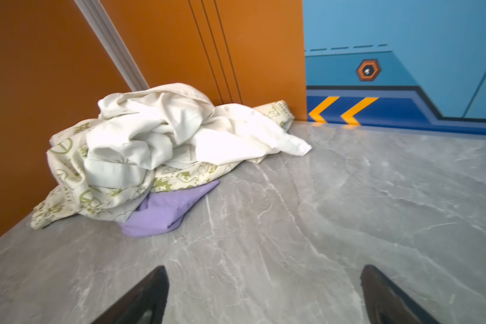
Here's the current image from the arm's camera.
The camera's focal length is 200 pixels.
[request] Say the robot moves its gripper 0.4m forward in the direction it's pointing. Would the fingertips end up past where they'd be level with the lavender cloth near x=157, y=216? Answer yes or no.
[reply] Yes.
[request] Along the image's horizontal axis, which side of the cream printed cloth near x=101, y=203 do the jaws fall on?
[reply] Right.
[request] After a forward step of 0.1m, would the gripper's fingertips sit short of the cream printed cloth near x=101, y=203? Answer yes or no.
[reply] Yes.
[request] Is the lavender cloth near x=157, y=216 currently positioned left of the claw? Answer yes or no.
[reply] Yes.
